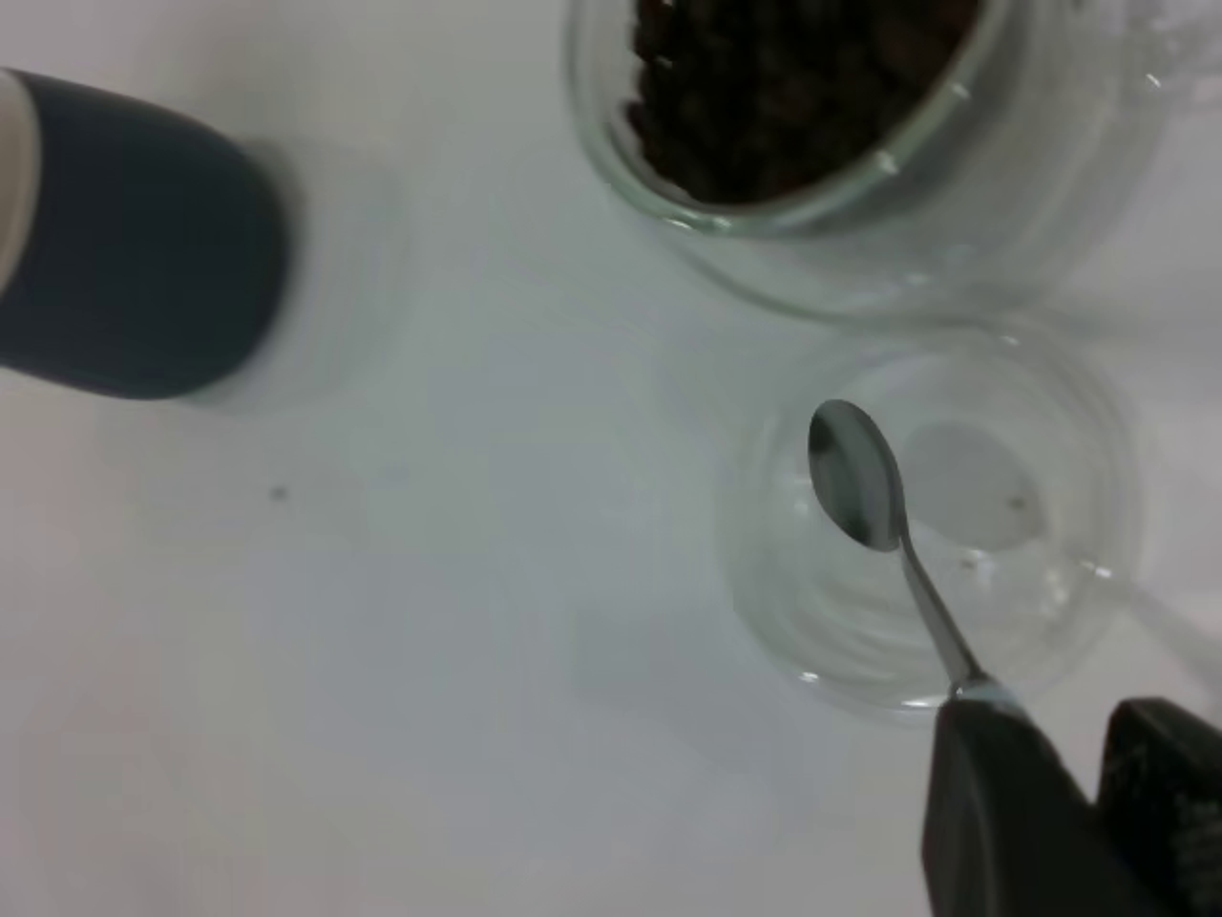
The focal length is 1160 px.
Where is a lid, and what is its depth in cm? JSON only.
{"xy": [936, 516], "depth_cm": 25.8}
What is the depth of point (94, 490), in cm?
43.3
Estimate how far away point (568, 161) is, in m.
0.327
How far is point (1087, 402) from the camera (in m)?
0.244
